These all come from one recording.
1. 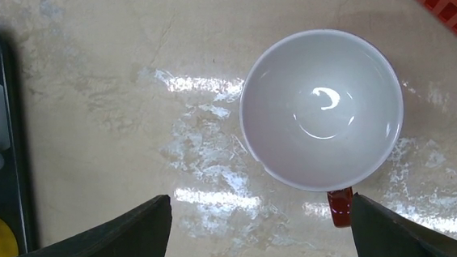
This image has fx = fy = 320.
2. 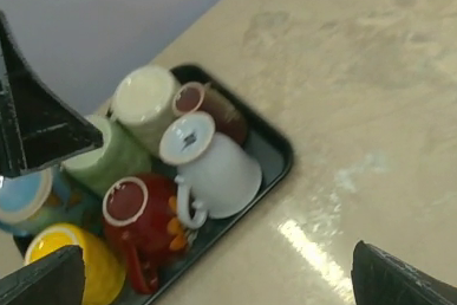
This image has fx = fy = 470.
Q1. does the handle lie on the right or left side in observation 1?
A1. Right.

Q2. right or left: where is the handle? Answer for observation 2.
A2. Left.

